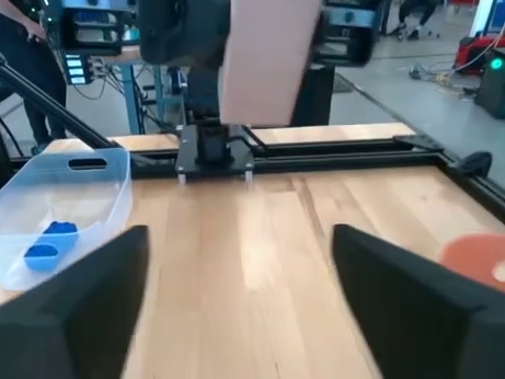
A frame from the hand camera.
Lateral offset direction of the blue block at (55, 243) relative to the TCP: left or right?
left
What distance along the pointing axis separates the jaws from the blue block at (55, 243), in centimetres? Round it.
about 21 cm
